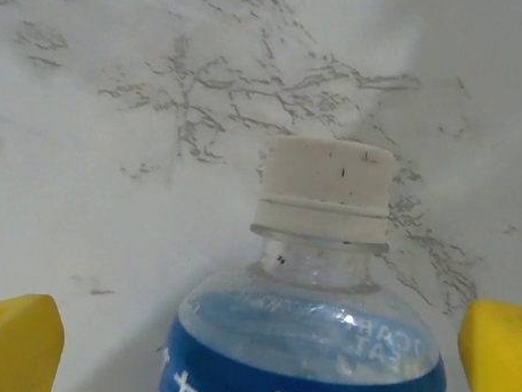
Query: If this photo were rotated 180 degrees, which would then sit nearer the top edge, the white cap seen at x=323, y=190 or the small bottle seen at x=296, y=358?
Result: The small bottle
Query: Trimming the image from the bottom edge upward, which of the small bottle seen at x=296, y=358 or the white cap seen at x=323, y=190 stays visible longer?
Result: The white cap
